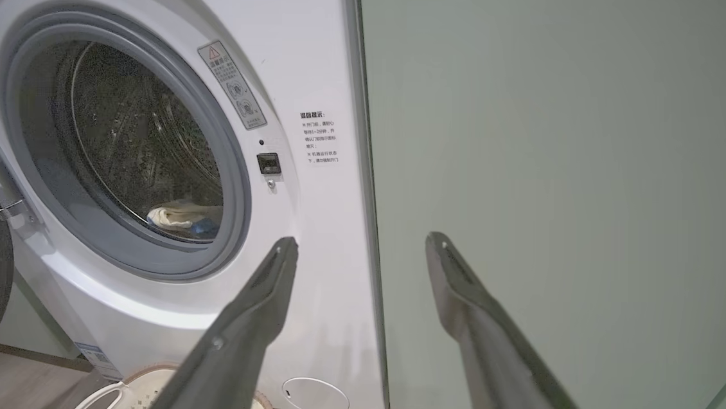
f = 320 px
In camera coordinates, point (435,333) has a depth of 380mm.
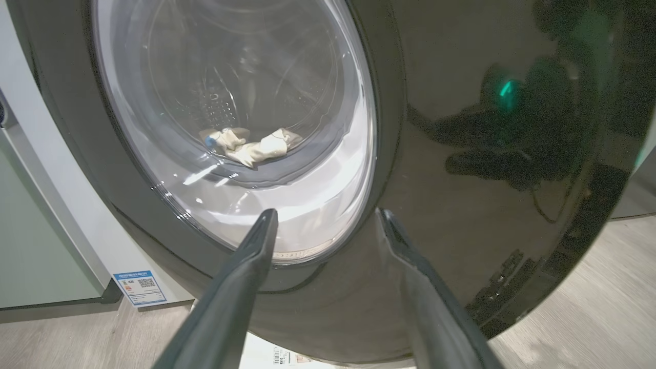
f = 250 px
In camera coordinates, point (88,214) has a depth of 381mm.
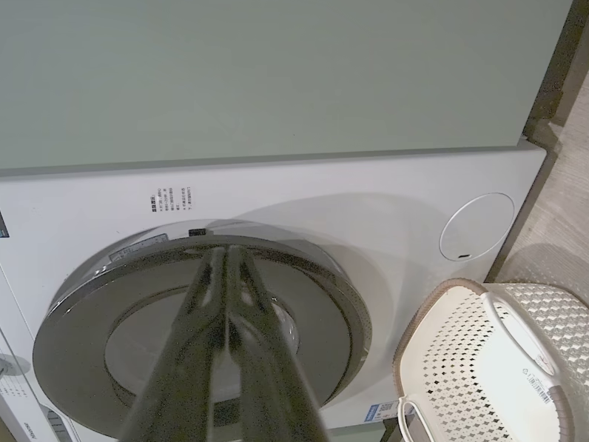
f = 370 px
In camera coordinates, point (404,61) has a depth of 389mm.
